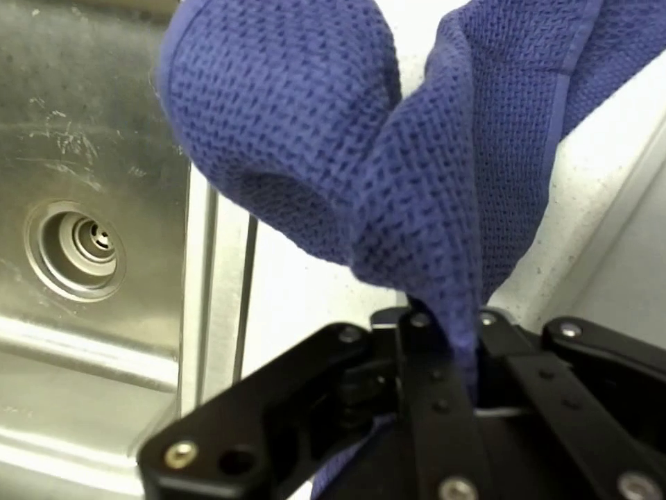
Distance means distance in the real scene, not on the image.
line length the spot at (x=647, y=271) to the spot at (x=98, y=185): 47.5 cm.
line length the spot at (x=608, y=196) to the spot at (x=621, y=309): 7.7 cm.
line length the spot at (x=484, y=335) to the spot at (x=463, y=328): 0.5 cm.
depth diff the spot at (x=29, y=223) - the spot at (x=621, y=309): 21.8 cm.
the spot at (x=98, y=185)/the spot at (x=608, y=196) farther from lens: The spot at (x=98, y=185).
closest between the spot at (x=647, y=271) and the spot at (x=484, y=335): The spot at (x=484, y=335).
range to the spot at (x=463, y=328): 12.1 cm.
